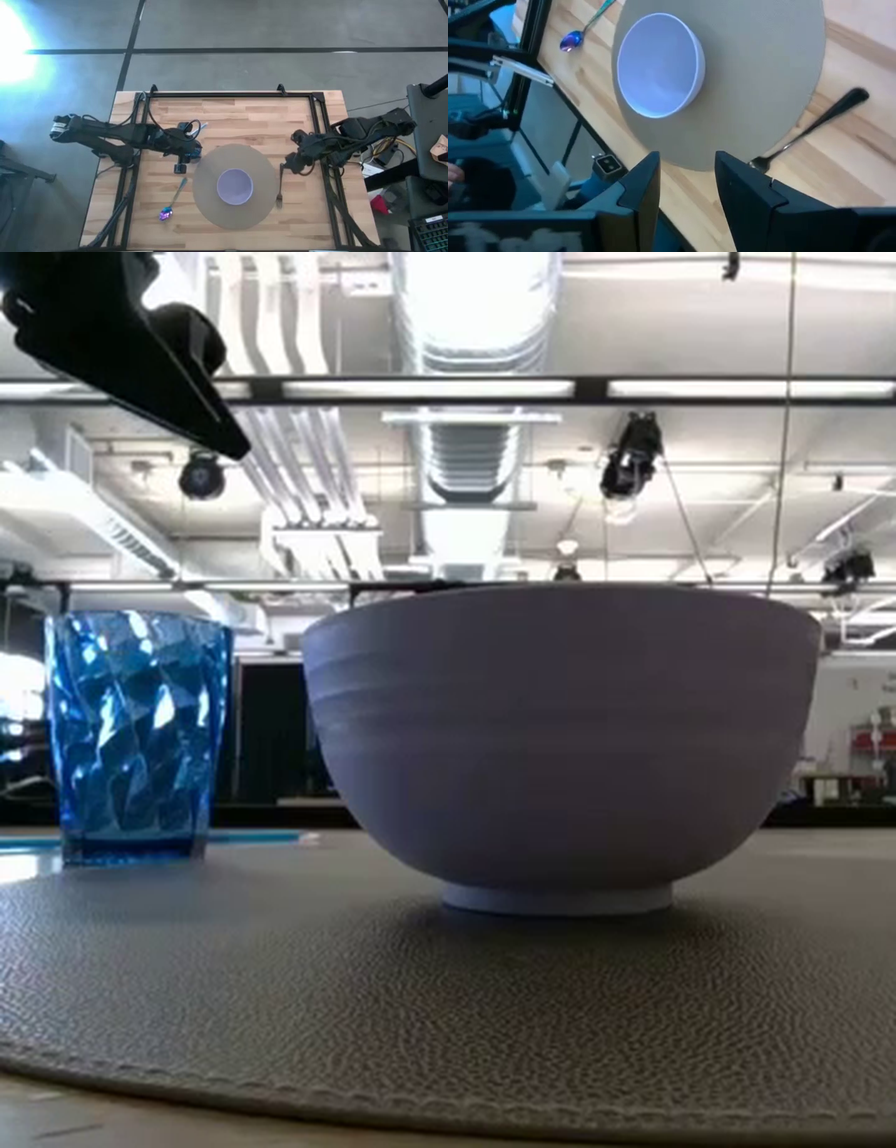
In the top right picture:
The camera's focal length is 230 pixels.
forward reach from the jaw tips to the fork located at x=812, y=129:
17.3 cm.
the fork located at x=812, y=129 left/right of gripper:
Right.
